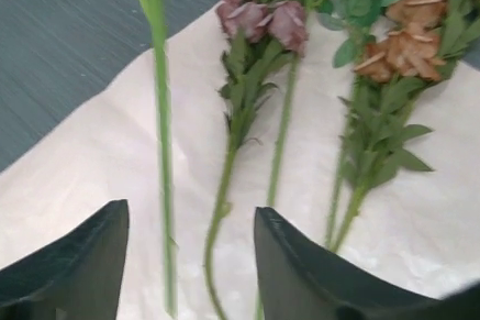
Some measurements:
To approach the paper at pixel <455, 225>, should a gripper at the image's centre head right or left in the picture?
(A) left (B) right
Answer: B
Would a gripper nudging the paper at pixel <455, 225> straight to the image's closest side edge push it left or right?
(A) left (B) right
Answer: B
